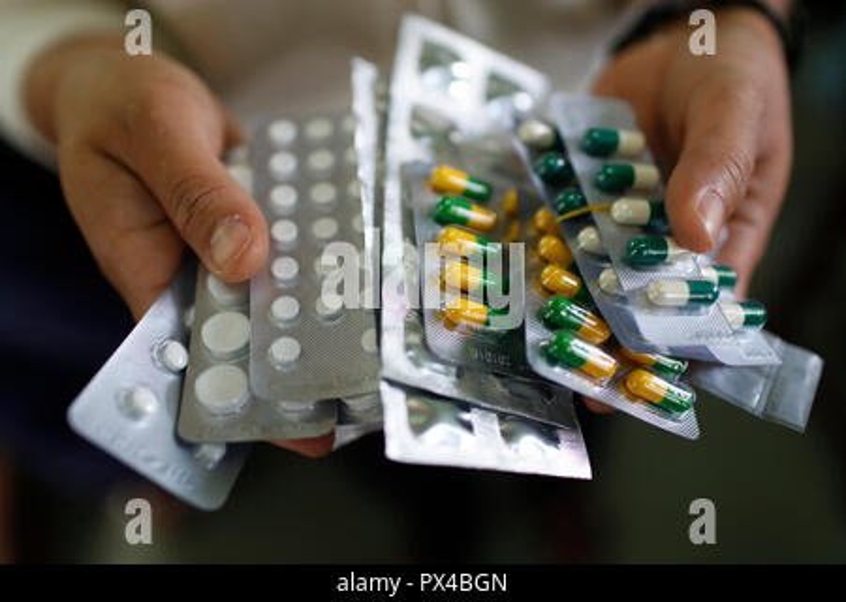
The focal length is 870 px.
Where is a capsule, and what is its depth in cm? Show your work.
Pixel: (660, 392)
Opposite edges: (626, 377), (692, 405)
Size in pixels = sqrt((692 - 626)^2 + (405 - 377)^2) = 72 px
True size: about 1.9 cm
Depth = focal length * true size / size in pixels = 870 * 1.9 / 72 = 23.0 cm
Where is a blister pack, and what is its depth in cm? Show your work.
Pixel: (153, 407)
Opposite edges: (138, 324), (175, 495)
Size in pixels = sqrt((175 - 138)^2 + (495 - 324)^2) = 175 px
True size: about 4.6 cm
Depth = focal length * true size / size in pixels = 870 * 4.6 / 175 = 22.9 cm
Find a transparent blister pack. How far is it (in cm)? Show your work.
Pixel: (311, 264)
Opposite edges: (307, 117), (314, 399)
Size in pixels = sqrt((314 - 307)^2 + (399 - 117)^2) = 282 px
True size: about 8.3 cm
Depth = focal length * true size / size in pixels = 870 * 8.3 / 282 = 25.6 cm
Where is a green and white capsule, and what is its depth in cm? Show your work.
Pixel: (626, 177)
Opposite edges: (596, 179), (658, 175)
Size in pixels = sqrt((658 - 596)^2 + (179 - 175)^2) = 62 px
True size: about 1.9 cm
Depth = focal length * true size / size in pixels = 870 * 1.9 / 62 = 26.7 cm
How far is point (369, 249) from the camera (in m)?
0.254
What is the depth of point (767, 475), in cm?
34.5
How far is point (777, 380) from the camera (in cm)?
25.8
